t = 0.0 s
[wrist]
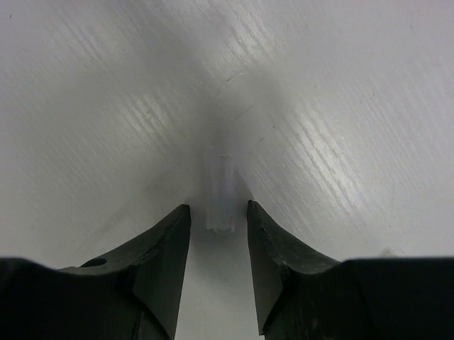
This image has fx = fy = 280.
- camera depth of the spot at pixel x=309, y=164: 13.8 cm
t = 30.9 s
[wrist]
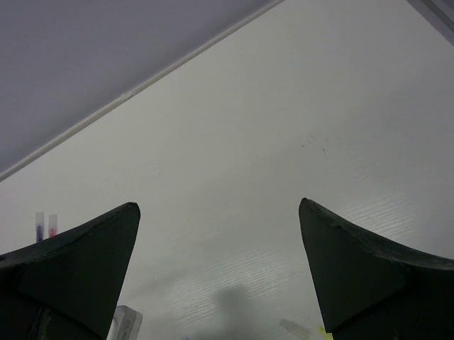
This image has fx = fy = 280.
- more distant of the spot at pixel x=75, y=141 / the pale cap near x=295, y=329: the spot at pixel x=75, y=141
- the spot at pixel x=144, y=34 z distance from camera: 49.0 cm
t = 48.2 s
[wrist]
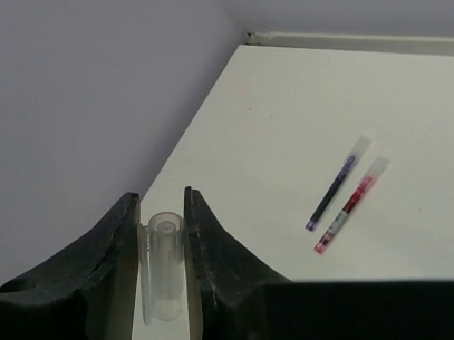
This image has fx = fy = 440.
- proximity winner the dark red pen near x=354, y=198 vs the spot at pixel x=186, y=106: the dark red pen near x=354, y=198
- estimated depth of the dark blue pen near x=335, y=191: 57.5 cm
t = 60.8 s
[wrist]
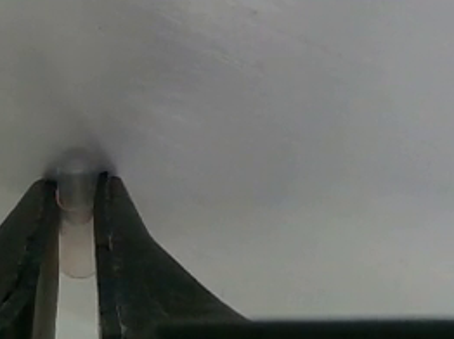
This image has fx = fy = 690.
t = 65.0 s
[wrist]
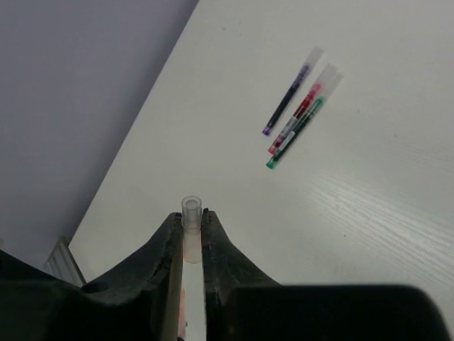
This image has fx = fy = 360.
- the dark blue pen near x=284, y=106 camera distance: 50.4 cm
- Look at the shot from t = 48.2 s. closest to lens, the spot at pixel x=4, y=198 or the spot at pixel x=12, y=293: the spot at pixel x=12, y=293
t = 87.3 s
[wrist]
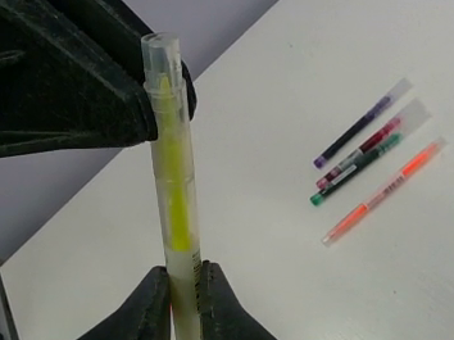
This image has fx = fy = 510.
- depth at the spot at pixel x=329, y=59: 69.4 cm
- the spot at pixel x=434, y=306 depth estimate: 40.3 cm
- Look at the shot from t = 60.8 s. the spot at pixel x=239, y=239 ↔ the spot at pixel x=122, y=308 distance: 9.7 cm
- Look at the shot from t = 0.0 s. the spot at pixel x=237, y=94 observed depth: 12.9 cm
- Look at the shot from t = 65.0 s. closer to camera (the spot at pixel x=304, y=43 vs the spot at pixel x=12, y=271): the spot at pixel x=12, y=271
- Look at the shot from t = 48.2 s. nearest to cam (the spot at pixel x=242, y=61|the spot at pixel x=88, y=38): the spot at pixel x=88, y=38
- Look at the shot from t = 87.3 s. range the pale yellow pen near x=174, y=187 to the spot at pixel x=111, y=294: 53.0 cm
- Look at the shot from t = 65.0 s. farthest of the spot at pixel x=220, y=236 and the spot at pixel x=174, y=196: the spot at pixel x=174, y=196
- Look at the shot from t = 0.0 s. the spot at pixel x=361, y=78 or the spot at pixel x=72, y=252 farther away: the spot at pixel x=72, y=252
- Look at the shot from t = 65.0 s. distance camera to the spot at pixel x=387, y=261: 35.9 cm
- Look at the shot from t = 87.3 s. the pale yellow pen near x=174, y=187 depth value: 12.2 cm
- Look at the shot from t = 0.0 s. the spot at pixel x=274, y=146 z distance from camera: 13.6 cm
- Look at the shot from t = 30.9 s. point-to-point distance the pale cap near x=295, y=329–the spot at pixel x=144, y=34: 51.0 cm
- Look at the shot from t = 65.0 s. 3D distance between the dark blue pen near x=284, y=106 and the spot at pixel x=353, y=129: 11.2 cm
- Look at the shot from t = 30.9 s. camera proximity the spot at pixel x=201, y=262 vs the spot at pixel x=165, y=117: the spot at pixel x=201, y=262
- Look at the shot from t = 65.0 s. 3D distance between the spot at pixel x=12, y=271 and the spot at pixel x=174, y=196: 40.2 cm
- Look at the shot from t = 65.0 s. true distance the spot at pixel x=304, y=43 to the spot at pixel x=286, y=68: 4.3 cm
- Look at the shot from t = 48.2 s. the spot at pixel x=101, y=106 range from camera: 74.5 cm
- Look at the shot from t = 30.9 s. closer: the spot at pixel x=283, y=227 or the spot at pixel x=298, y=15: the spot at pixel x=283, y=227
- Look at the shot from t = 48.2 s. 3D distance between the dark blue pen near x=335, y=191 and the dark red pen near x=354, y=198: 3.0 cm
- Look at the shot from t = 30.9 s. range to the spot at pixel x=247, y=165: 41.6 cm
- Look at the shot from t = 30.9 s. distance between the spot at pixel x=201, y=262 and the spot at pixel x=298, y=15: 42.9 cm
